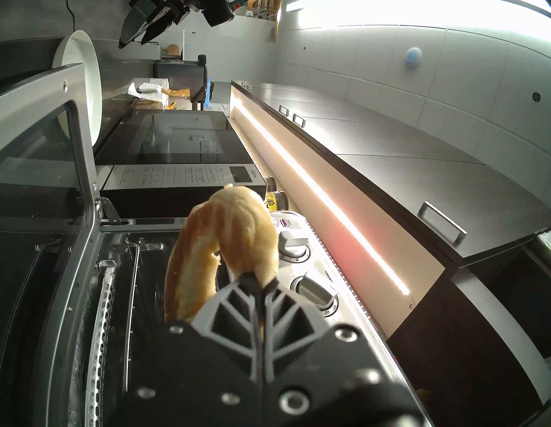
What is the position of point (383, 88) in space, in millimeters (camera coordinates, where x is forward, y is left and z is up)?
(2443, -1141, 1317)

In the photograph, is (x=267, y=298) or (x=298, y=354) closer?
(x=298, y=354)

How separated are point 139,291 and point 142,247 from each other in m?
0.07

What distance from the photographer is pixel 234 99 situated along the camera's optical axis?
6.868ft

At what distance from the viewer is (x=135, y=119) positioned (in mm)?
597

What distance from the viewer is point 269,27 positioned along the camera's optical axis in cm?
456.6

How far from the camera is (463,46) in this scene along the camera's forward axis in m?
1.54

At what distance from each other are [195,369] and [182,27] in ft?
17.89

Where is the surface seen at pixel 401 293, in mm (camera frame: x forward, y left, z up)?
(552, -298, -186)

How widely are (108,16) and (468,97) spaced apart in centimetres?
400.4

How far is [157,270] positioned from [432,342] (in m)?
0.52

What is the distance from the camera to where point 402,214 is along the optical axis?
519mm

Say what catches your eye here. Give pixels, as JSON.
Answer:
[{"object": "bagel", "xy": [221, 247]}]

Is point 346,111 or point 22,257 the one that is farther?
point 346,111

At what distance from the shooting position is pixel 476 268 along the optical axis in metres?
0.44

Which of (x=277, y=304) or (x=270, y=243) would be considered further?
(x=270, y=243)

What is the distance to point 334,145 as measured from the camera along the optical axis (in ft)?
2.69

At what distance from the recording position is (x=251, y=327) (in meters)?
0.08
